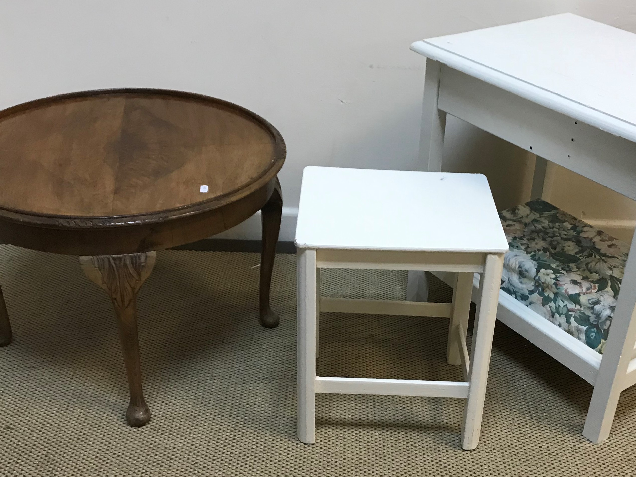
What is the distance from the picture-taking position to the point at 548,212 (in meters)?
1.59

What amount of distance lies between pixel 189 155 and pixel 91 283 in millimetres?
645

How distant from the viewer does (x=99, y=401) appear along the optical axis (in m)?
1.45

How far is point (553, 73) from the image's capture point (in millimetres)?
1180

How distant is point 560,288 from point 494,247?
33cm

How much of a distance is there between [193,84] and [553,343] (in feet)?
3.55

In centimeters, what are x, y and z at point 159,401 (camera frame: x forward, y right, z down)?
(144, -32, 33)

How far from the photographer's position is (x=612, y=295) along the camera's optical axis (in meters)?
1.31

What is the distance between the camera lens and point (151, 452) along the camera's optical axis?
52.1 inches

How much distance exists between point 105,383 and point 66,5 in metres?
0.90

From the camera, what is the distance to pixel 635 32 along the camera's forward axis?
163 centimetres

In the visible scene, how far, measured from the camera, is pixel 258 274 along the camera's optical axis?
6.11ft

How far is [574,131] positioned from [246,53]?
0.90 metres

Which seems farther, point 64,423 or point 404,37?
point 404,37

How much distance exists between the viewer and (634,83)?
114 cm

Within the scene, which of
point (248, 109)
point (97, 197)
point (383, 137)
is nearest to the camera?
point (97, 197)

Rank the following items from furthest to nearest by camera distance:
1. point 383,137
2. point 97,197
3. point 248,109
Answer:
point 383,137 → point 248,109 → point 97,197

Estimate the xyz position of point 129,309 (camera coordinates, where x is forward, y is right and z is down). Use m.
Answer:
(1.24, -0.33, 0.12)

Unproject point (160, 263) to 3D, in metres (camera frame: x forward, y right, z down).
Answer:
(1.90, -0.42, 0.07)

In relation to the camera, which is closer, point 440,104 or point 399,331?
point 440,104

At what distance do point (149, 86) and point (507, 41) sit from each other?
92cm

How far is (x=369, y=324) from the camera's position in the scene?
1.67m

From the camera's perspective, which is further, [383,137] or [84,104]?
[383,137]
